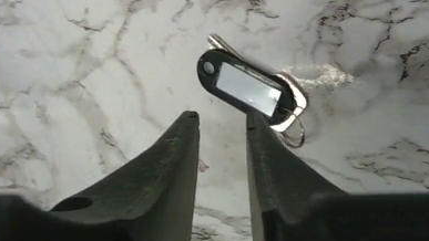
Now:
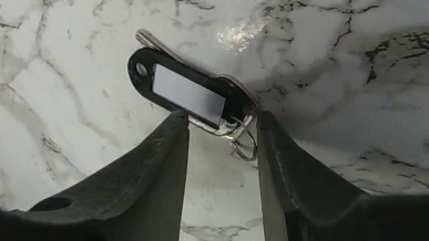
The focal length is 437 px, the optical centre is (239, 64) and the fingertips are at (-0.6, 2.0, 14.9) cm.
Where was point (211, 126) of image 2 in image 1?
[265, 117]
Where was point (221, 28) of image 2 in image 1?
[282, 33]
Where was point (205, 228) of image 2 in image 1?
[244, 218]
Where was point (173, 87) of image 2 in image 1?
[235, 83]
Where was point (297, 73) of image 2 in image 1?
[343, 72]
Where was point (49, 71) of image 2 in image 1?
[121, 69]
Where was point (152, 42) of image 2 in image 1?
[221, 44]
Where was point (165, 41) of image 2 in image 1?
[232, 44]
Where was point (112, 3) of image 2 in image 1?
[190, 11]
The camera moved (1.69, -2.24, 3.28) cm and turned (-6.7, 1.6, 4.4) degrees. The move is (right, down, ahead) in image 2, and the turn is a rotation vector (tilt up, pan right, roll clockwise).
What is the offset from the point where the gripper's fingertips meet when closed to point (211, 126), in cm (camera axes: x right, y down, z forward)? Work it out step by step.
Same point in image 1: (265, 117)
Lens distortion: small
Corrected for the turn = (265, 117) rotated by (6.7, -1.6, -4.4) degrees = (255, 64)
Shift in y = 64 − 126 = -62 px
Pixels from centre = 64 − 64 = 0 px
Depth = (focal length × move down − pixels from centre × move ahead) ÷ shift = (437 × (-2.24) − 0 × 3.28) ÷ (-62) = (-978.88 − 0) ÷ (-62) = -978.88 ÷ (-62) = 15.8 cm
Right of the camera = (x − centre x) × depth ÷ focal length = (211 − 239) × 15.8 ÷ 437 = -1.0 cm
Down from the camera = (y − centre y) × depth ÷ focal length = (126 − 64) × 15.8 ÷ 437 = 2.2 cm
Offset = (right, down, depth) − fingertips = (-1.0, 2.2, 15.8) − (-0.6, 2.0, 14.9) = (-0.4, 0.2, 0.9) cm
Between the fingers? yes
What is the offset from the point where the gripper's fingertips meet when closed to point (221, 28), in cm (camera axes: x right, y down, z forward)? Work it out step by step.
Same point in image 1: (282, 33)
Lens distortion: small
Corrected for the turn = (282, 33) rotated by (6.7, -1.6, -4.4) degrees = (266, -22)
Shift in y = -22 − 28 = -50 px
Pixels from centre = -22 − 64 = -86 px
Depth = (focal length × move down − pixels from centre × move ahead) ÷ shift = (437 × (-2.24) − (-86) × 3.28) ÷ (-50) = (-978.88 − (-282.08)) ÷ (-50) = -696.8 ÷ (-50) = 13.9 cm
Right of the camera = (x − centre x) × depth ÷ focal length = (221 − 239) × 13.9 ÷ 437 = -0.6 cm
Down from the camera = (y − centre y) × depth ÷ focal length = (28 − 64) × 13.9 ÷ 437 = -1.1 cm
Offset = (right, down, depth) − fingertips = (-0.6, -1.1, 13.9) − (-0.6, 2.0, 14.9) = (0.0, -3.1, -1.0) cm
Between the fingers? no
